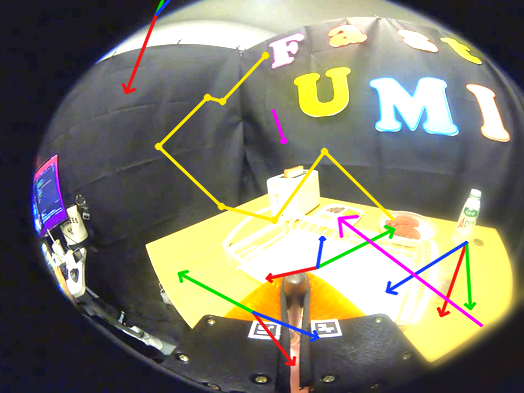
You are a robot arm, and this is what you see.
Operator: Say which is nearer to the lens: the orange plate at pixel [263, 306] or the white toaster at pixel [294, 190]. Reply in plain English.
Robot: That's the orange plate.
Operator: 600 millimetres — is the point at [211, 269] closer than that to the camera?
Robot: yes
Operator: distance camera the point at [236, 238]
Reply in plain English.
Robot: Estimated at 567 millimetres.
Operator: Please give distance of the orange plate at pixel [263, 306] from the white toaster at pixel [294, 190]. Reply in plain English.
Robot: I'd say 548 millimetres.
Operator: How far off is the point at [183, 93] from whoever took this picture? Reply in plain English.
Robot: Roughly 848 millimetres.
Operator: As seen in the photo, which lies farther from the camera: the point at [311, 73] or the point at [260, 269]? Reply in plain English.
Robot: The farther one is the point at [311, 73].
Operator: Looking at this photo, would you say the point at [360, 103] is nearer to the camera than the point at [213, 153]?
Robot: yes
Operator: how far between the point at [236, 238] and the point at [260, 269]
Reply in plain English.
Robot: About 200 millimetres.
